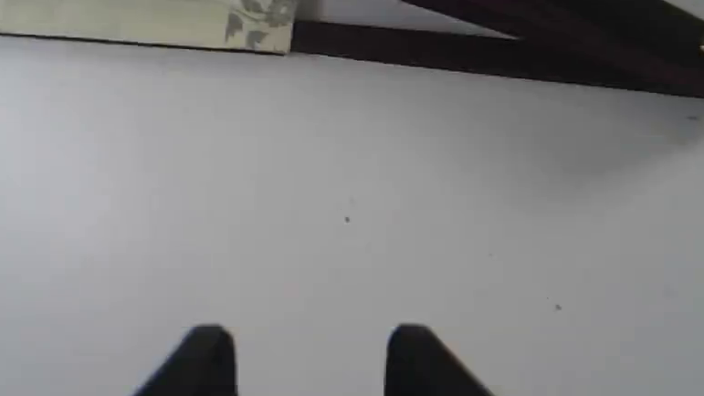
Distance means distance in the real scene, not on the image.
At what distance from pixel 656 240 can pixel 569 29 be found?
0.210 feet

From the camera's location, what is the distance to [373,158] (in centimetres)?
24.7

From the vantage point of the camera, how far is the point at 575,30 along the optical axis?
8.67 inches

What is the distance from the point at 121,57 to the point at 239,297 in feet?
0.277

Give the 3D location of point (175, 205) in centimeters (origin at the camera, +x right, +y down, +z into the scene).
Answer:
(-5.5, 0.2, 25.6)

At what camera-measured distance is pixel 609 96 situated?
0.782 feet

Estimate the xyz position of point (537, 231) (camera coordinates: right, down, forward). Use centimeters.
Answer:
(5.3, 0.9, 24.1)

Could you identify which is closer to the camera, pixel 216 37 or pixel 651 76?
pixel 651 76

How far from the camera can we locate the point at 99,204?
0.852ft

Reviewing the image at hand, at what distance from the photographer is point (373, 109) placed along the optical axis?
9.75 inches

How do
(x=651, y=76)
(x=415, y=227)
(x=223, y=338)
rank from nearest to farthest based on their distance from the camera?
1. (x=223, y=338)
2. (x=651, y=76)
3. (x=415, y=227)

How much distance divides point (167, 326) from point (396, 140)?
0.299 ft

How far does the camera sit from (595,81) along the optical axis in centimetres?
23.5

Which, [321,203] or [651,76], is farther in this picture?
[321,203]

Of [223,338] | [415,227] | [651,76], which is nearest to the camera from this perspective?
[223,338]

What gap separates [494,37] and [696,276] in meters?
0.086

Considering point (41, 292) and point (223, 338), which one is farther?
point (41, 292)

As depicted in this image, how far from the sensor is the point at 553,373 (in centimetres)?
24.0

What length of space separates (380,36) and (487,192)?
55 mm

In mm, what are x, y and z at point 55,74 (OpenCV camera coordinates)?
(-95, -40, 262)

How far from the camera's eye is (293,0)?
246 millimetres

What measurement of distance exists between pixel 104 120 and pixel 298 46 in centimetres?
6.7

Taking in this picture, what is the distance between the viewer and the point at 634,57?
22.0 centimetres
